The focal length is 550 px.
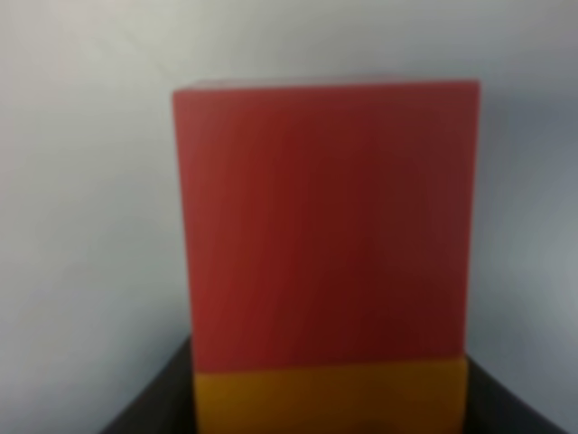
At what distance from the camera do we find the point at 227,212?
0.303 feet

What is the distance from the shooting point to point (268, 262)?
95mm

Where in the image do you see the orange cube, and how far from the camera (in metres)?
[330,395], 0.103 metres

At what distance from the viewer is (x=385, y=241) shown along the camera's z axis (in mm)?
95

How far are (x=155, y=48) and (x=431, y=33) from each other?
0.209 ft

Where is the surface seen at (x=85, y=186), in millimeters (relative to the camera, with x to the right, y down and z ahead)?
(-49, -7, 131)

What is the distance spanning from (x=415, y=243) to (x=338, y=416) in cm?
3.6

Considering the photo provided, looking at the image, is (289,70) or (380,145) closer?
(380,145)

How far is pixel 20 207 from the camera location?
0.430ft

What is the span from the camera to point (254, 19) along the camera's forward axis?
0.126 m

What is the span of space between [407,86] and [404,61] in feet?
0.155

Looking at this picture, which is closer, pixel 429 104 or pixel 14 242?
pixel 429 104

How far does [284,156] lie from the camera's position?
3.54 inches

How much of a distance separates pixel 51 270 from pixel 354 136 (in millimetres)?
86

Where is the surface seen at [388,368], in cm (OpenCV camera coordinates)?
(1.8, 2.8, 10.2)

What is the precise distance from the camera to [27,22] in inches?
4.79

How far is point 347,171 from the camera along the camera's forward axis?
9.1cm
